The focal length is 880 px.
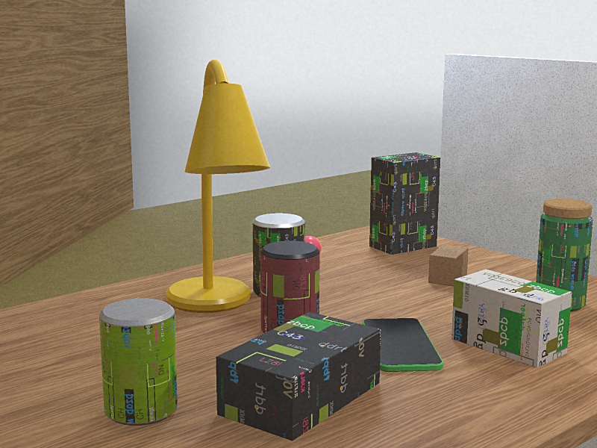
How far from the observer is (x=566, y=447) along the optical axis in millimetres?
874

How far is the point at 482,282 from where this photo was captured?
3.497 feet

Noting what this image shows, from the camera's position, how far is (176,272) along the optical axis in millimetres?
1365

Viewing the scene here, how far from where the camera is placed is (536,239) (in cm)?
163.9

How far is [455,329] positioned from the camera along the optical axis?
1091 millimetres

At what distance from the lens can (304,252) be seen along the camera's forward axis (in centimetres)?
107.5

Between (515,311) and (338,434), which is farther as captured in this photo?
(515,311)

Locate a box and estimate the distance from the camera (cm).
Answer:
(404, 202), 145.7 cm

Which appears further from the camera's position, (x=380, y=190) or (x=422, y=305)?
(x=380, y=190)

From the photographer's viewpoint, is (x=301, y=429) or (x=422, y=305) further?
(x=422, y=305)

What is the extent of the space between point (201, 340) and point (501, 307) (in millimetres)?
367

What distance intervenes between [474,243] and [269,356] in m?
0.955

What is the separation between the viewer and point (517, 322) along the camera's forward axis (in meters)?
1.020

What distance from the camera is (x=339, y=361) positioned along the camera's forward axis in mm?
891

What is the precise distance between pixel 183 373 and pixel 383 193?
0.585 m

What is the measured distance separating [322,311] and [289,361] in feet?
1.092

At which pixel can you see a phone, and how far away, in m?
[405, 346], 1.053 m

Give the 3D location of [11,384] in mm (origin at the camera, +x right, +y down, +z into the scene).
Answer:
(-313, 176, 963)

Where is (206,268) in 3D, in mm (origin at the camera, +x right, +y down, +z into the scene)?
(-128, 62, 1222)

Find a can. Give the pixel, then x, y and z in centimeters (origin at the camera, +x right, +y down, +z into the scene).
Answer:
(139, 361), at (-15.4, 13.2, 85.0)
